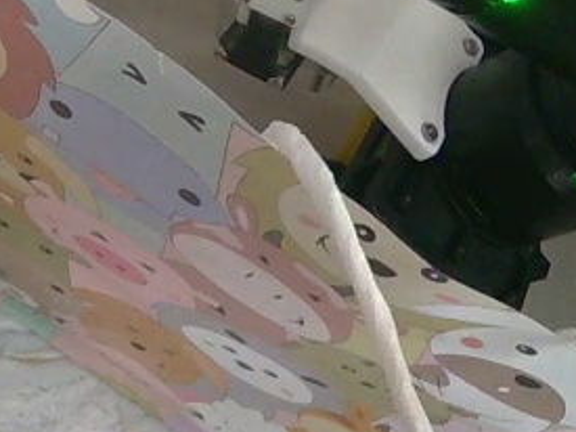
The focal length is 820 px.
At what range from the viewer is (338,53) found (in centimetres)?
21.3

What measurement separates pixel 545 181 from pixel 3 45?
0.461 feet

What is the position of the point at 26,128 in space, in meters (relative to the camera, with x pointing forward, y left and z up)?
(0.215, 0.070, 0.023)

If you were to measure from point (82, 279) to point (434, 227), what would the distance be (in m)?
0.128

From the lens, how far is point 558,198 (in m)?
0.221

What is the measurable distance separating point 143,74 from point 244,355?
0.130m

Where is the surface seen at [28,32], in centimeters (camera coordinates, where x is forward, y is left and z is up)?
(17.4, 5.7, 4.0)

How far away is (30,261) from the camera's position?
12.13 inches

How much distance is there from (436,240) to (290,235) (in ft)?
0.226

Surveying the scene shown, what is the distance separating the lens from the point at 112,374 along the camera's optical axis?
382mm

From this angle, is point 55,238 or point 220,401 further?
point 220,401

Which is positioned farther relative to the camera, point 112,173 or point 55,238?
point 55,238

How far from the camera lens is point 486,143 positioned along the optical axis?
0.226 metres

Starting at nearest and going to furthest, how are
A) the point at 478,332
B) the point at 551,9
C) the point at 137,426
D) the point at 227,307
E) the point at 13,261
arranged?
the point at 551,9, the point at 478,332, the point at 227,307, the point at 13,261, the point at 137,426

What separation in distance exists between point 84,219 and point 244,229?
69mm

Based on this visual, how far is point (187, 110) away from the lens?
0.554ft

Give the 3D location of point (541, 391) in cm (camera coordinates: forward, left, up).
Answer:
(20.0, -5.9, -4.1)

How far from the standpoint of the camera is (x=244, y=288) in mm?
230

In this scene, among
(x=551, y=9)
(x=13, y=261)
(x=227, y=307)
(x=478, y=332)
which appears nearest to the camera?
(x=551, y=9)

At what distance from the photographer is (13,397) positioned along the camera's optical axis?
383mm

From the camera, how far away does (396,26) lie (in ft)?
0.722

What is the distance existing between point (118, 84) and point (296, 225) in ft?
0.164

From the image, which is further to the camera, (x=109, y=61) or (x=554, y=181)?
(x=554, y=181)
